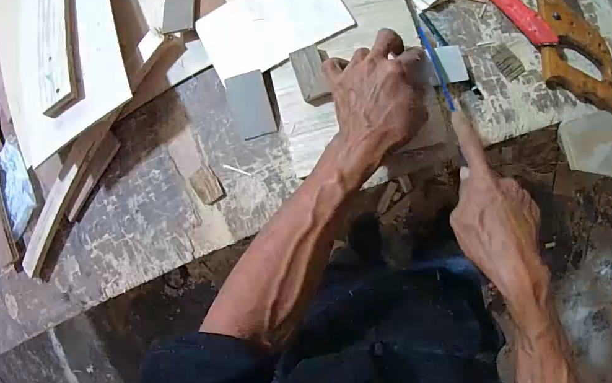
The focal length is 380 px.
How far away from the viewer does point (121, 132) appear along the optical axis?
0.476 meters

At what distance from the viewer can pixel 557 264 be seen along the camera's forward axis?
1194 millimetres

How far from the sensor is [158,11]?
458 mm

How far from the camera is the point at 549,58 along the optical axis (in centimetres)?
37.4

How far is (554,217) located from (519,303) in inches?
47.04

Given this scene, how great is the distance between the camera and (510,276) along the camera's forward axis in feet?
0.892

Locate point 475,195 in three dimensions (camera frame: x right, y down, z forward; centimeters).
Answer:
(14.8, 0.0, 31.1)

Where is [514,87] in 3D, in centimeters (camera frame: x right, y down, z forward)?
(24.5, -13.6, 40.3)

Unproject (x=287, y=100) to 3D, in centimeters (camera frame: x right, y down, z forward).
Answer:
(-2.2, -10.3, 42.3)

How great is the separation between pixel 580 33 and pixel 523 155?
95.4cm

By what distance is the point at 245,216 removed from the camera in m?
0.456

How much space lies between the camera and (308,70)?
1.322 ft

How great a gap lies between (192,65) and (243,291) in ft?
1.006

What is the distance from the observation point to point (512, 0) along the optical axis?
14.94 inches

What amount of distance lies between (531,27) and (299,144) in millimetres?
314

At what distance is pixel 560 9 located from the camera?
14.55 inches

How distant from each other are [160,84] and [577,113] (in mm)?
534

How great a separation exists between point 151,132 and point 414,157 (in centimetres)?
33.2
